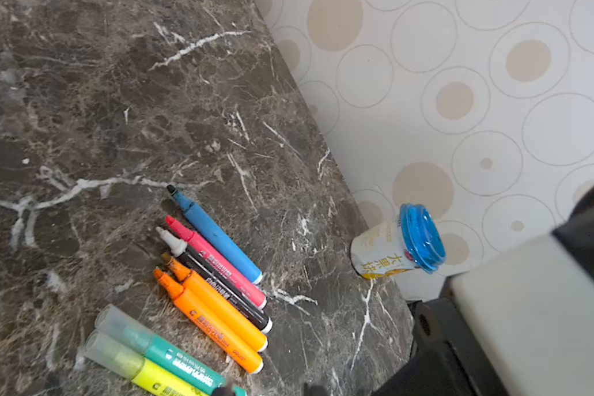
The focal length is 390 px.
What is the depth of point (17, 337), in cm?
21.0
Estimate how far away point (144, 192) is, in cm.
32.0
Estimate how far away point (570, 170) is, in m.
0.60
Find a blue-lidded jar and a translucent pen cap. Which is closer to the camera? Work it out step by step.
Blue-lidded jar: at (400, 245), depth ≈ 52.4 cm
Translucent pen cap: at (105, 350), depth ≈ 23.3 cm
Comparison: 23.3 < 52.4
Answer: translucent pen cap
